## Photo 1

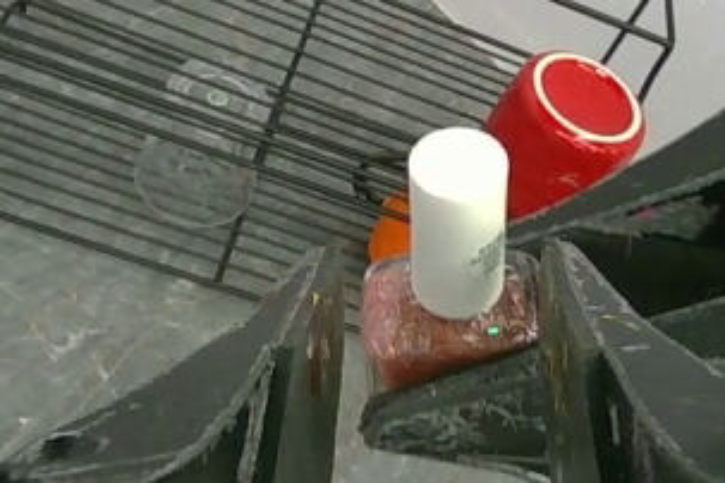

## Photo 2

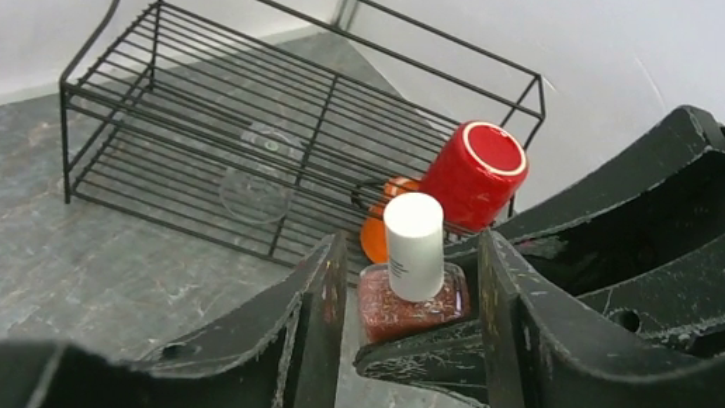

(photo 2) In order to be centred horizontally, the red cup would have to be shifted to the left.
